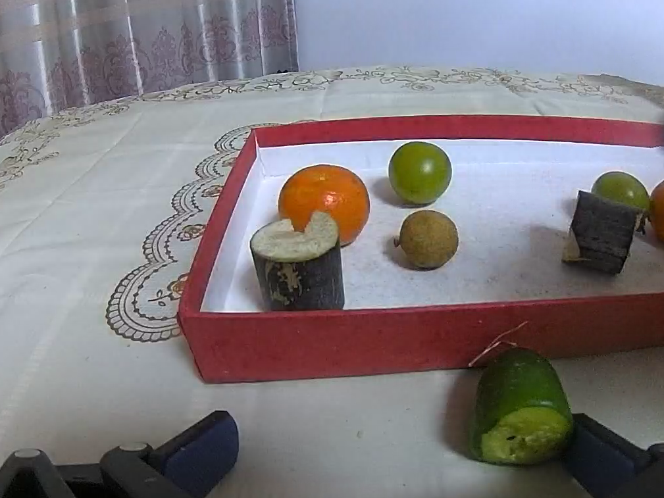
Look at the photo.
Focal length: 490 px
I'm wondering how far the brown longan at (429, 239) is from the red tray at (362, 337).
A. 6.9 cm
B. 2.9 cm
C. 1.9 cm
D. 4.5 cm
A.
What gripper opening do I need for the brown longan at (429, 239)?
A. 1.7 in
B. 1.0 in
B.
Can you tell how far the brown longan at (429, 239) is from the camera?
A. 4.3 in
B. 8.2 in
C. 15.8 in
B.
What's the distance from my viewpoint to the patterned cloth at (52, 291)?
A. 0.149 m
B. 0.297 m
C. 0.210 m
C.
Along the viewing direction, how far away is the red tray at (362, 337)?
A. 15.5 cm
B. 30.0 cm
A.
